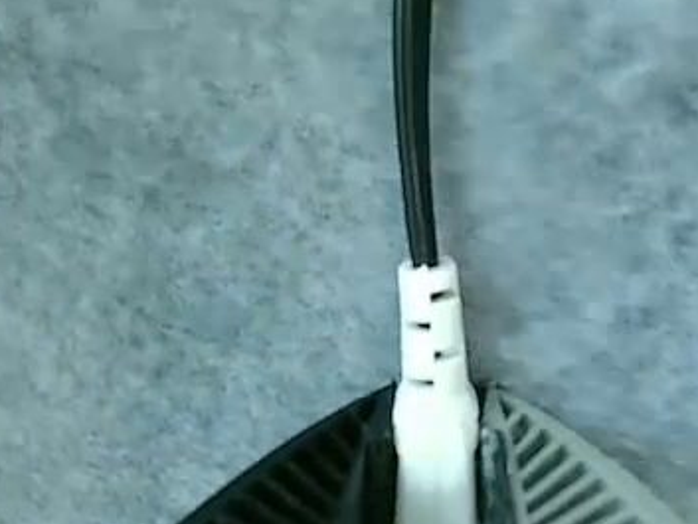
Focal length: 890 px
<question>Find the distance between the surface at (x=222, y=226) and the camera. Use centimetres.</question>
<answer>About 13 centimetres</answer>
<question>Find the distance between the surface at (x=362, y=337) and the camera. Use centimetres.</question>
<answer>About 12 centimetres</answer>
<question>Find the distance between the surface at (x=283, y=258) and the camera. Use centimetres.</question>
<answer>About 13 centimetres</answer>
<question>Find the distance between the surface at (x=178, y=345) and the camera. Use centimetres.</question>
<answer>About 14 centimetres</answer>
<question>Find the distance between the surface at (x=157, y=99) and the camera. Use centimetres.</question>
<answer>About 13 centimetres</answer>
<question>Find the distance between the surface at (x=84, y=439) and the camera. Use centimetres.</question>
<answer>About 16 centimetres</answer>
